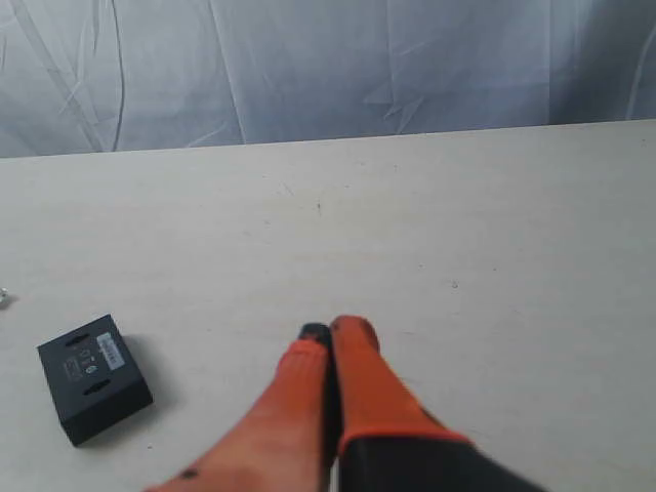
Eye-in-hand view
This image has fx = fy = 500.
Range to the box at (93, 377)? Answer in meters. Around 0.334 m.
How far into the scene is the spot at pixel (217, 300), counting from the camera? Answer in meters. Around 0.427 m.
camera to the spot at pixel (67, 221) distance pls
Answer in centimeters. Around 57.6 cm.
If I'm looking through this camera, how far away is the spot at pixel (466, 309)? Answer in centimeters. Around 38.7 cm.
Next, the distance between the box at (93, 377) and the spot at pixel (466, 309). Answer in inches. Around 10.5 in.
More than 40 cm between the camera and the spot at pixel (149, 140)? Yes.
